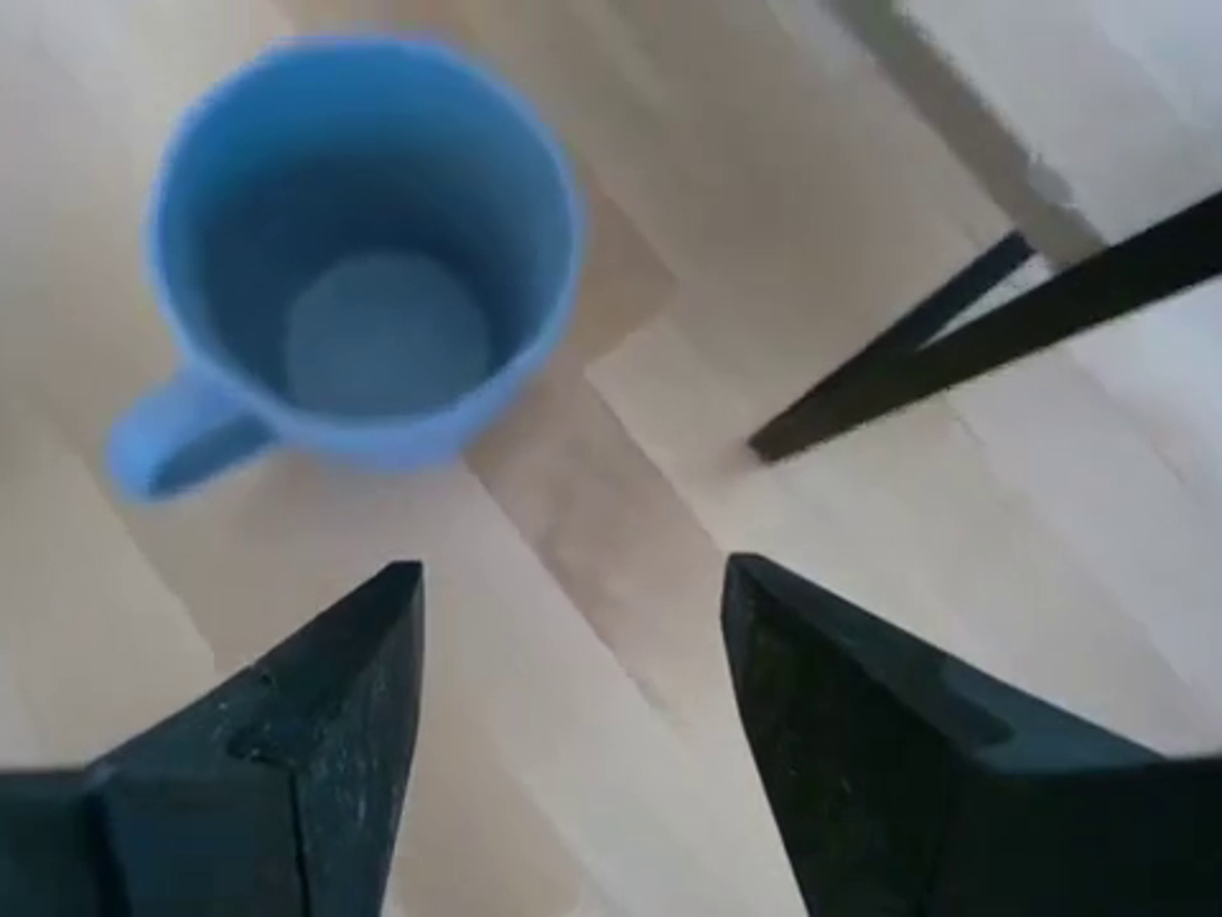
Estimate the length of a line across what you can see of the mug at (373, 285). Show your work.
Physical size ≈ 8.5 cm
Edge pixels: (149, 246), (568, 320)
Size in the image = sqrt((568 - 149)^2 + (320 - 246)^2) = 425 px
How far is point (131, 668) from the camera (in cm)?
24.4
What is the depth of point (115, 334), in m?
0.261
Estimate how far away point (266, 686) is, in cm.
7.0
